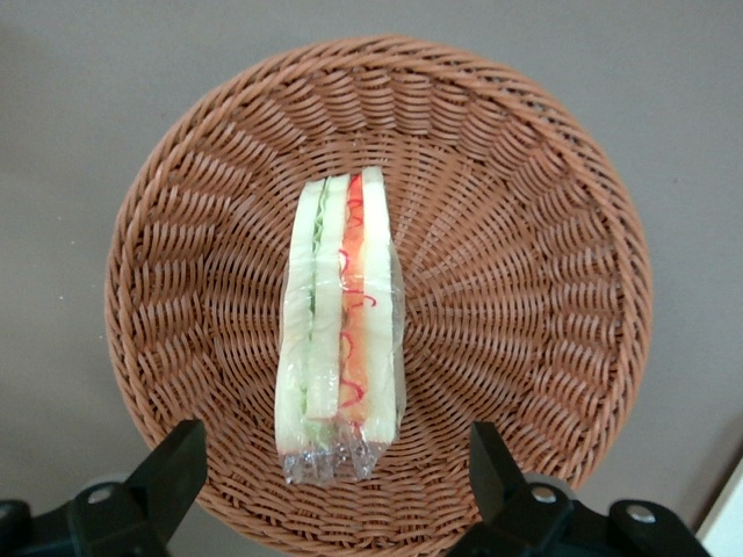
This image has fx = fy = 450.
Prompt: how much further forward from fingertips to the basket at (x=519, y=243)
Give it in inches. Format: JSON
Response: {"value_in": 4.6}

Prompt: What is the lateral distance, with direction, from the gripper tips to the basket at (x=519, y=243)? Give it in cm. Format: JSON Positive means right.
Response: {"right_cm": 10.0}

